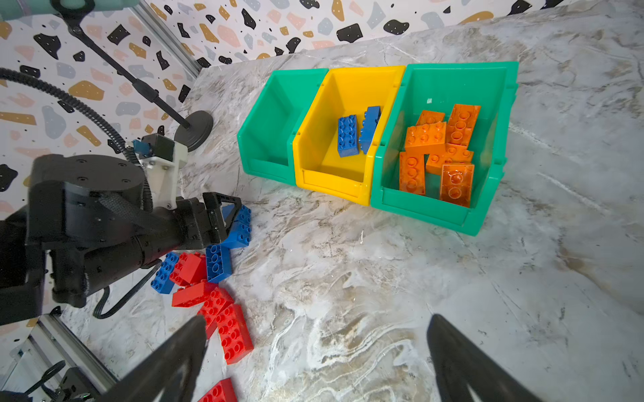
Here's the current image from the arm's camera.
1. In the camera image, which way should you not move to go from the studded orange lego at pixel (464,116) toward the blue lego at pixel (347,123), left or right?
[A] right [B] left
A
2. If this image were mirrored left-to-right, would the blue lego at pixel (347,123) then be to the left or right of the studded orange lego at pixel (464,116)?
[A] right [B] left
A
